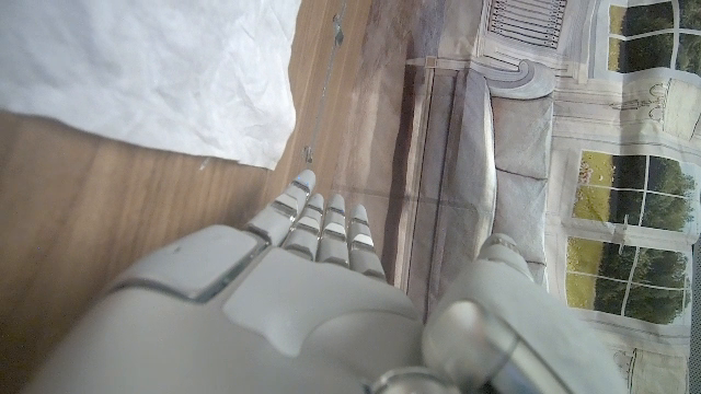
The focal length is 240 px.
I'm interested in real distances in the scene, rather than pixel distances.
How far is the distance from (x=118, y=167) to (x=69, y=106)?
0.023 m

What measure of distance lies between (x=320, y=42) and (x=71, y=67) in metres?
0.259

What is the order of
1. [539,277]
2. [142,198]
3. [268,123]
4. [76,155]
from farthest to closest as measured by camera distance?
[539,277] > [268,123] > [142,198] > [76,155]

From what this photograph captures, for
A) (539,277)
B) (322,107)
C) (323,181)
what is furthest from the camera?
(539,277)

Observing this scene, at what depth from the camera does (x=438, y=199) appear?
570 millimetres

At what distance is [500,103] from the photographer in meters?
0.583

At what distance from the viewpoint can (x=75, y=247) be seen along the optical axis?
0.075 meters

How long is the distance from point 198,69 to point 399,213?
512mm

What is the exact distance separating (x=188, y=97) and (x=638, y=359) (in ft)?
3.014

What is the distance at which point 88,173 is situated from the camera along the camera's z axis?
0.244ft

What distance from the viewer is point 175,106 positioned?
98 millimetres

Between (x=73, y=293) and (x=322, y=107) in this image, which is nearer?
(x=73, y=293)

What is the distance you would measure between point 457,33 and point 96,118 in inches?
27.55

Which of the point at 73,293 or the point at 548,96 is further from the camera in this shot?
the point at 548,96

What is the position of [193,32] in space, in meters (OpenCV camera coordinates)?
(-0.067, -0.066, 0.100)

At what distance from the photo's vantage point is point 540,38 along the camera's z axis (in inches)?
23.46

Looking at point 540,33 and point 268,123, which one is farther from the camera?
point 540,33

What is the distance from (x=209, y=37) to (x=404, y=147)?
0.515 meters

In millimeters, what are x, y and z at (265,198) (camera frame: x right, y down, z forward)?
(-79, -6, 214)

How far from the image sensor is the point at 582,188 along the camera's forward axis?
1.873 ft

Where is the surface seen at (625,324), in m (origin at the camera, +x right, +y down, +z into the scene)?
(0.618, 0.252, 0.556)

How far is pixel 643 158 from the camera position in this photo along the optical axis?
54.4 centimetres

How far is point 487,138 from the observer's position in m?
0.563
